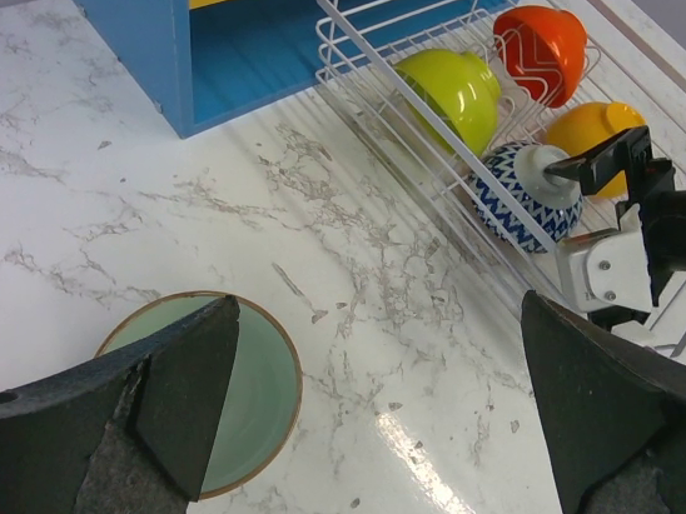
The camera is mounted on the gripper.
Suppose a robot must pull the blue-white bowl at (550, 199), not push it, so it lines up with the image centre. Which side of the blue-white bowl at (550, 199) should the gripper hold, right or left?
left
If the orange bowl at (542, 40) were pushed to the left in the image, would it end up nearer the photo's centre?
yes
